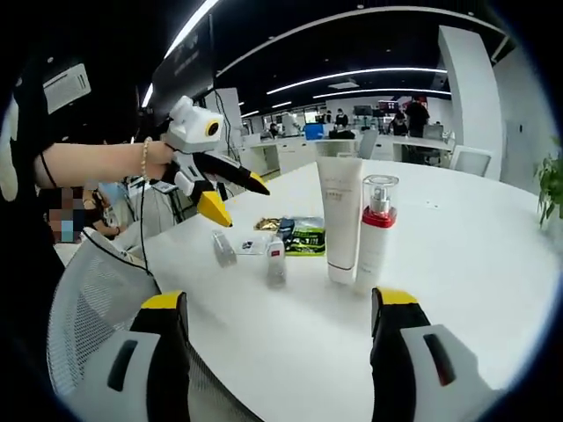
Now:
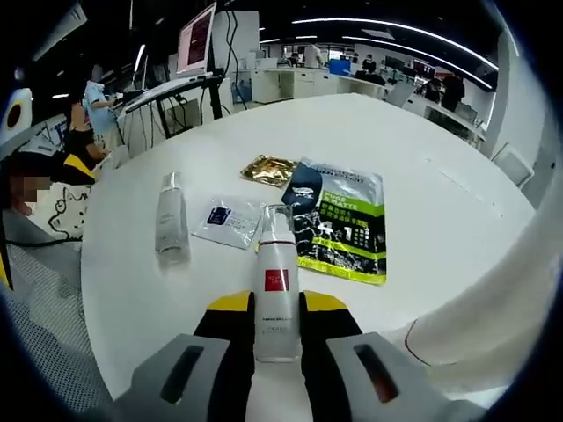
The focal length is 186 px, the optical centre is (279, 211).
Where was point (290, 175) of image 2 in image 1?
[279, 224]
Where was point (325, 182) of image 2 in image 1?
[296, 223]
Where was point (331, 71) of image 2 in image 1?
[307, 137]
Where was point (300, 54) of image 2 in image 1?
[279, 124]
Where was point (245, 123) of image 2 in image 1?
[248, 200]
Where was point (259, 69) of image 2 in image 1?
[245, 146]
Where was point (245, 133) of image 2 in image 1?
[250, 206]
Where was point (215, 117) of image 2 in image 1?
[223, 199]
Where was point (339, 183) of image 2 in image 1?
[303, 222]
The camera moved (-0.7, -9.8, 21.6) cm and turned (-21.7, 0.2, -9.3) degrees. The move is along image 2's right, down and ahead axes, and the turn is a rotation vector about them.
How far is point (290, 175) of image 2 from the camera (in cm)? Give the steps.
In image 1: (279, 224)
Lens distortion: small
Without the rotation = (279, 224) rotated by (21.7, -0.2, 9.3) degrees = (282, 152)
Shift in y = 152 - 175 = -23 px
Pixels from centre = 152 - 211 = -59 px
Depth = (focal length * move down - pixels from centre * move ahead) / shift = (186 * (-9.8) - (-59) * 21.6) / (-23) = (-1822.8 - (-1274.4)) / (-23) = -548.4 / (-23) = 23.8 cm
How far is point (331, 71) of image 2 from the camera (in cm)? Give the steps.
In image 1: (307, 137)
Lens distortion: too large to triangulate
Depth by eye ~ 198.7 cm
